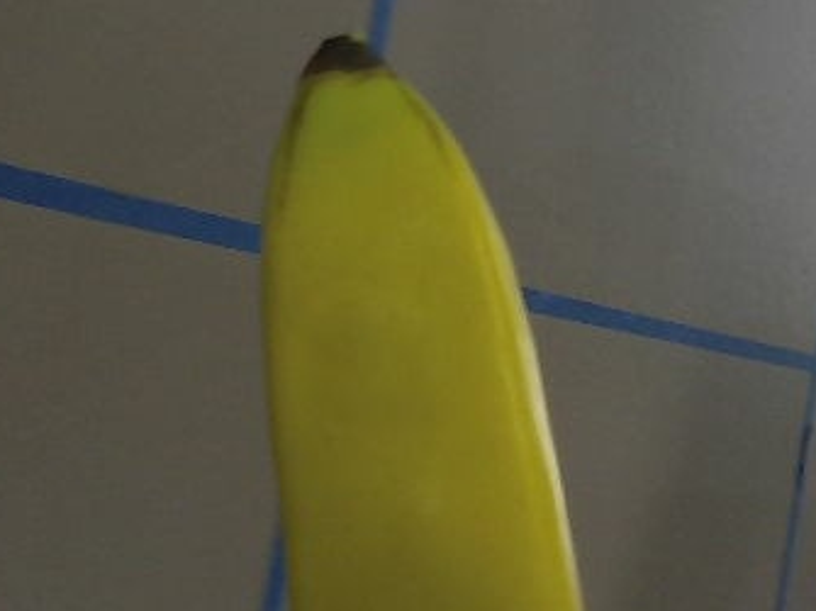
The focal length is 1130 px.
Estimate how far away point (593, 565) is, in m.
0.54
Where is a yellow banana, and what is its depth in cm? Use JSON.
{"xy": [432, 556], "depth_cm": 14.4}
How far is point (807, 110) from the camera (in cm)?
64.7
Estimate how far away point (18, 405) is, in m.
0.34
